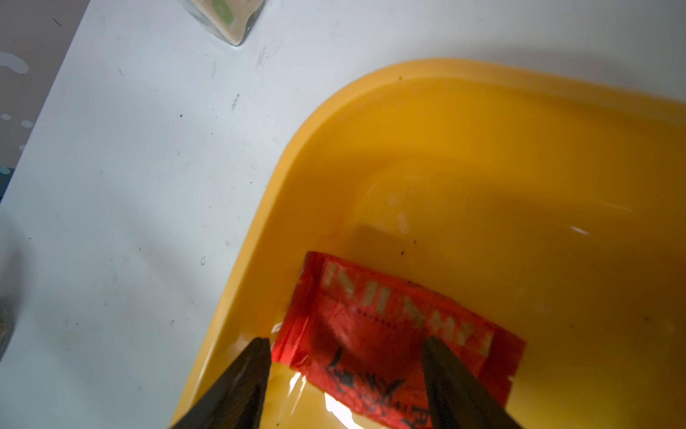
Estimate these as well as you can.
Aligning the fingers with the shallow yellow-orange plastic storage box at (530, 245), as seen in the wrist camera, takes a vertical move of 3 centimeters up.
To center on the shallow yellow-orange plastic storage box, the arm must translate right.
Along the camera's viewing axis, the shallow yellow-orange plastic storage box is 11 centimeters out.
